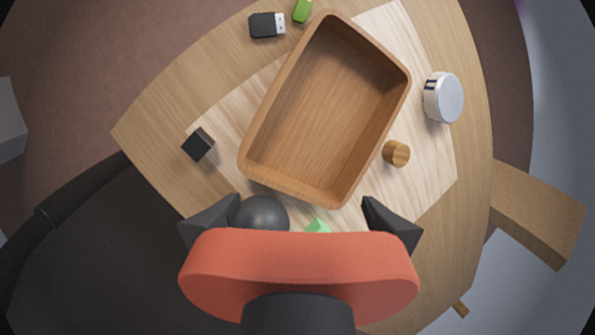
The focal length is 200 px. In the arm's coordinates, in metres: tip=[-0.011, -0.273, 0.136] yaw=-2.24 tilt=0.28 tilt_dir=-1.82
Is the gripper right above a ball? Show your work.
Ball: at (262, 214)
Spot straight below the gripper: (280, 159)
Gap right in the picture ≈ -0.028 m
Gap up in the picture ≈ -0.042 m
Picture right, in the arm's axes = (cos(yaw), sin(yaw)) = (cos(-2.24), sin(-2.24)) = (-0.620, -0.784)
Picture up, in the arm's axes = (-sin(yaw), cos(yaw)) = (0.784, -0.620)
Move = gap right · picture right + gap up · picture up = -0.028 · (-0.620, -0.784) + (-0.042) · (0.784, -0.620) = (-0.016, 0.048) m
Goal = tip + move = (-0.011, -0.273) + (-0.016, 0.048) = (-0.027, -0.225) m
Length of the move = √((-0.016)² + 0.048²) = 0.051 m
Lined up (within 0.02 m)? 0.051 ≥ 0.02, so no
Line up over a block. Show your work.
Block: at (197, 144)
Spot straight below the gripper: (280, 159)
Gap right in the picture ≈ -0.094 m
Gap up in the picture ≈ 0.030 m
Picture right, in the arm's axes = (cos(yaw), sin(yaw)) = (cos(-2.24), sin(-2.24)) = (-0.620, -0.784)
Picture up, in the arm's axes = (-sin(yaw), cos(yaw)) = (0.784, -0.620)
Move = gap right · picture right + gap up · picture up = -0.094 · (-0.620, -0.784) + 0.030 · (0.784, -0.620) = (0.082, 0.055) m
Goal = tip + move = (-0.011, -0.273) + (0.082, 0.055) = (0.071, -0.218) m
Length of the move = √(0.082² + 0.055²) = 0.099 m
Lined up already (within 0.02 m)? 0.099 ≥ 0.02, so no
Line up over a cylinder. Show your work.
Cylinder: at (396, 153)
Spot straight below the gripper: (280, 159)
Gap right in the picture ≈ 0.156 m
Gap up in the picture ≈ 0.010 m
Picture right, in the arm's axes = (cos(yaw), sin(yaw)) = (cos(-2.24), sin(-2.24)) = (-0.620, -0.784)
Picture up, in the arm's axes = (-sin(yaw), cos(yaw)) = (0.784, -0.620)
Move = gap right · picture right + gap up · picture up = 0.156 · (-0.620, -0.784) + 0.010 · (0.784, -0.620) = (-0.089, -0.129) m
Goal = tip + move = (-0.011, -0.273) + (-0.089, -0.129) = (-0.100, -0.402) m
Length of the move = √((-0.089)² + (-0.129)²) = 0.157 m
Lined up already (within 0.02 m)? 0.157 ≥ 0.02, so no
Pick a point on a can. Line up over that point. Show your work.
Can: at (442, 98)
Spot straight below the gripper: (280, 159)
Gap right in the picture ≈ 0.237 m
Gap up in the picture ≈ 0.096 m
Picture right, in the arm's axes = (cos(yaw), sin(yaw)) = (cos(-2.24), sin(-2.24)) = (-0.620, -0.784)
Picture up, in the arm's axes = (-sin(yaw), cos(yaw)) = (0.784, -0.620)
Move = gap right · picture right + gap up · picture up = 0.237 · (-0.620, -0.784) + 0.096 · (0.784, -0.620) = (-0.072, -0.245) m
Goal = tip + move = (-0.011, -0.273) + (-0.072, -0.245) = (-0.083, -0.518) m
Length of the move = √((-0.072)² + (-0.245)²) = 0.255 m
Lined up already (within 0.02 m)? 0.255 ≥ 0.02, so no
